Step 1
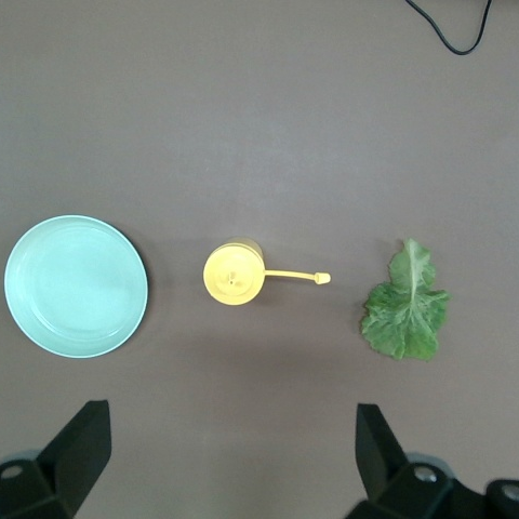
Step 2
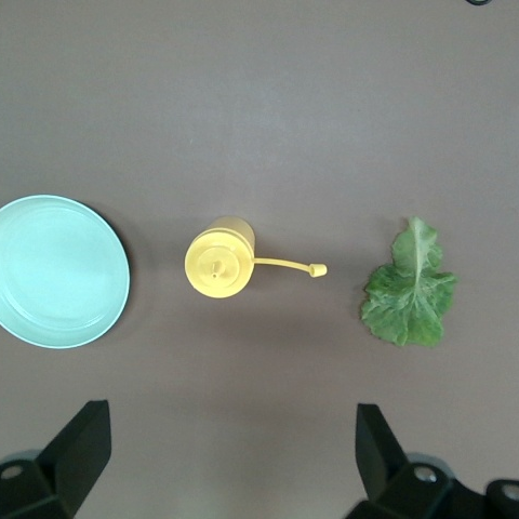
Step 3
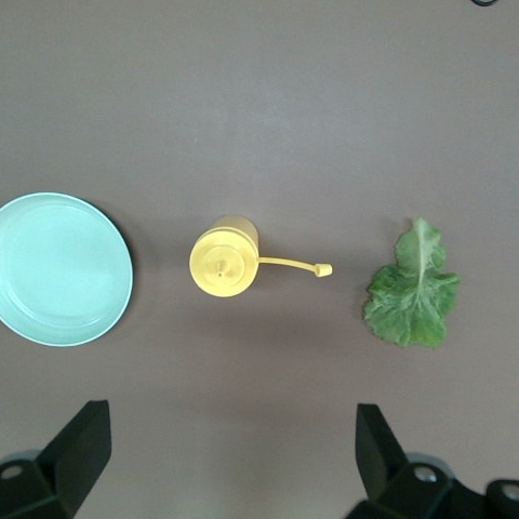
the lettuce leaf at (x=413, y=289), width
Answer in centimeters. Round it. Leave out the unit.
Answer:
11
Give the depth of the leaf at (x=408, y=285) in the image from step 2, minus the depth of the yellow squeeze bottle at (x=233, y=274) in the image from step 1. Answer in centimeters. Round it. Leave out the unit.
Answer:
11
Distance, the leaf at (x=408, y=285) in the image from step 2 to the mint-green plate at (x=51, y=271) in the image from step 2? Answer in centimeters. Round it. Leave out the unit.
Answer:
46
